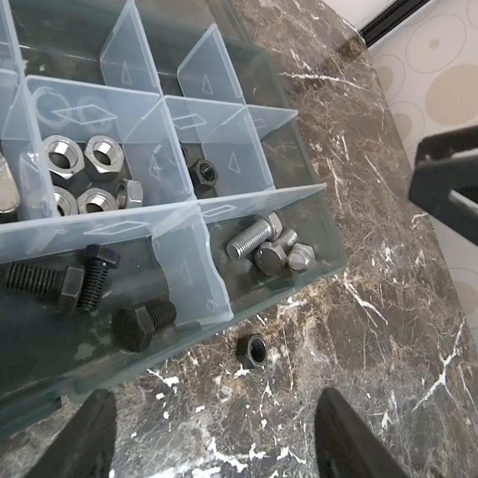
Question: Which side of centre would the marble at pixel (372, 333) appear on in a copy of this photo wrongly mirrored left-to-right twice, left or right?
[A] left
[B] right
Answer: [B] right

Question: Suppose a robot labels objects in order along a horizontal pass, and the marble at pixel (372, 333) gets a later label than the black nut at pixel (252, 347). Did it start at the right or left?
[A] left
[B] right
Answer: [A] left

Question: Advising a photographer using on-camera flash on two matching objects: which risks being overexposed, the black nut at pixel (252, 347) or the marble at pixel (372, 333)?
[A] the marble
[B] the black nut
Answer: [B] the black nut

